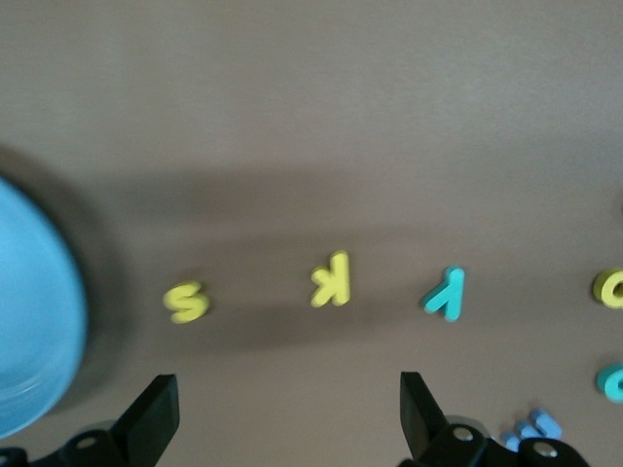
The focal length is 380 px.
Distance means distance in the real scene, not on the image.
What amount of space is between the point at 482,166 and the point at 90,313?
26.6 cm

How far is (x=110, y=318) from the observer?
248 mm

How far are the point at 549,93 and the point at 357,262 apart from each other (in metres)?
0.147

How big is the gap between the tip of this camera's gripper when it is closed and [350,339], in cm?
9.6

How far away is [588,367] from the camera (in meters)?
0.259

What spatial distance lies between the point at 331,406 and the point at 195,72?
0.233 m

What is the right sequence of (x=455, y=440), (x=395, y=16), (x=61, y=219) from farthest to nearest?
(x=61, y=219), (x=395, y=16), (x=455, y=440)

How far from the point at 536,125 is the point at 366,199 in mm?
107

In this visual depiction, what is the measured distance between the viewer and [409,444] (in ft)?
0.440

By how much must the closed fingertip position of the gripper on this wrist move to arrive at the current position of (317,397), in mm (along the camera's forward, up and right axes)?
(100, -50, 13)

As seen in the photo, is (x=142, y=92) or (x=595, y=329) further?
(x=595, y=329)

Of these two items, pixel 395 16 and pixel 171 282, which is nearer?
pixel 395 16

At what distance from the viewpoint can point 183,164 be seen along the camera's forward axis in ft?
0.732

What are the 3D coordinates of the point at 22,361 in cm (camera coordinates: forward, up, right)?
(25.0, -8.3, -19.5)

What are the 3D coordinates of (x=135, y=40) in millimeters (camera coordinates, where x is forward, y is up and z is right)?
(205, 108, -98)

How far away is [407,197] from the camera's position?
0.751 ft

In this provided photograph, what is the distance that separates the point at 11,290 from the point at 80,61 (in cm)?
14.9

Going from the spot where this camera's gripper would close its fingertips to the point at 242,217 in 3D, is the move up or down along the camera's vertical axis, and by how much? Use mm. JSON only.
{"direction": "up", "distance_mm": 75}

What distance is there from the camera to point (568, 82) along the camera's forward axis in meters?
0.212

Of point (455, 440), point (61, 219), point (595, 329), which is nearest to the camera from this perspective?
point (455, 440)

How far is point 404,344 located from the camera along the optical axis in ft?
0.835

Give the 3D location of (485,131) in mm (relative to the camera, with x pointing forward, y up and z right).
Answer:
(219, 62, 100)

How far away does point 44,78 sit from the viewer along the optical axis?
0.210m

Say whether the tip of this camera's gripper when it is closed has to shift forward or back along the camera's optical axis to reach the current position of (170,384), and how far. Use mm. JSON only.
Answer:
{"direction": "back", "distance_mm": 20}

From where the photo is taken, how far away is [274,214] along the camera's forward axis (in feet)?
0.758

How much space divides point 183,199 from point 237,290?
66 millimetres

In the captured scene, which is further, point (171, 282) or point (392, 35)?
point (171, 282)
